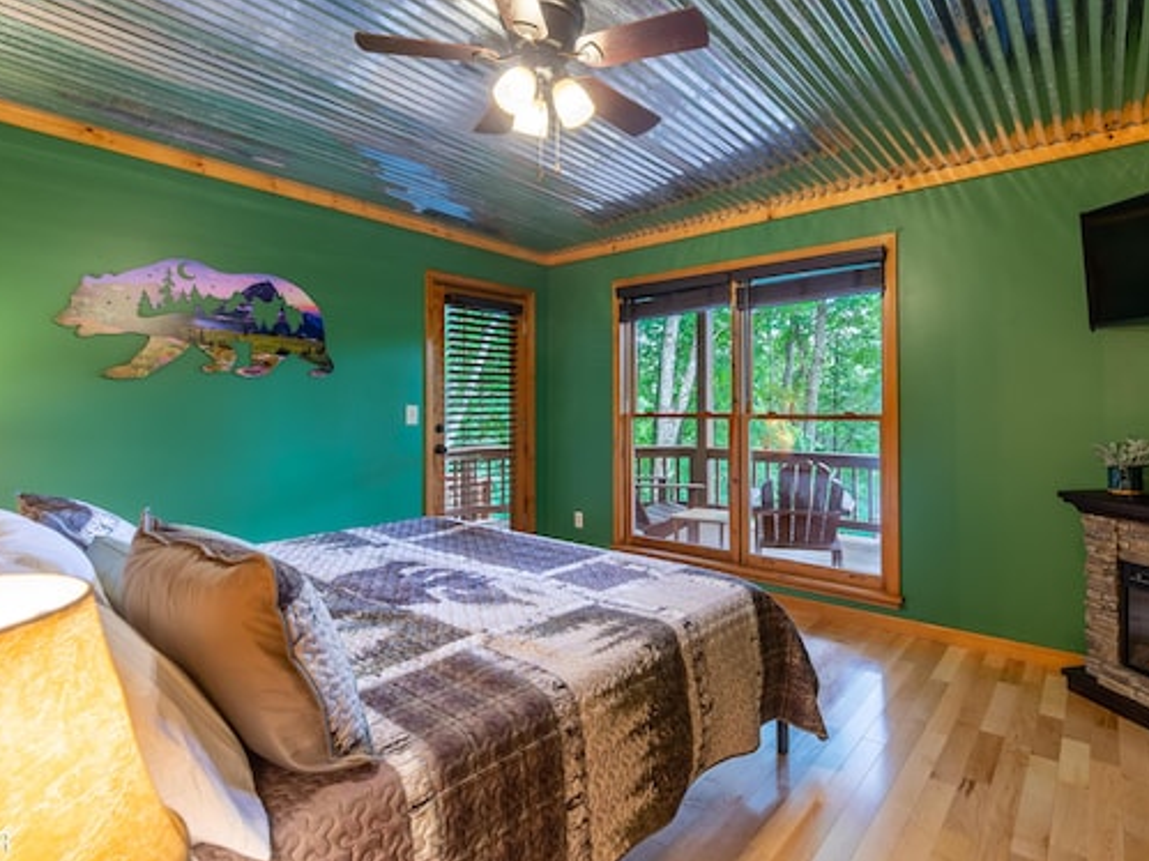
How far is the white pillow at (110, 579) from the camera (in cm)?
136.9
